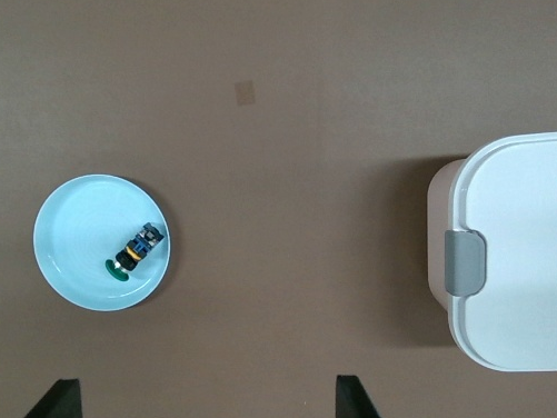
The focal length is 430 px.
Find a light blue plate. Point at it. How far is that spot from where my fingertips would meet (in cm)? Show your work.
Where the fingertips would meet: at (211, 384), depth ≈ 16.4 cm
Light blue plate: at (95, 214), depth ≈ 58.0 cm
Forward = object depth - fingertip depth = 58.0 - 16.4 = 41.6 cm
Right of the fingertips ≈ -18.2 cm
Down from the fingertips ≈ -7.2 cm
Total distance = sqrt(forward^2 + right^2 + down^2) = sqrt(41.6^2 + (-18.2)^2 + (-7.2)^2) = 46.0 cm
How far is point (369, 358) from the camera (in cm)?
59.5
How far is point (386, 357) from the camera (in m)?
0.59
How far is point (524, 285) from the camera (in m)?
0.41
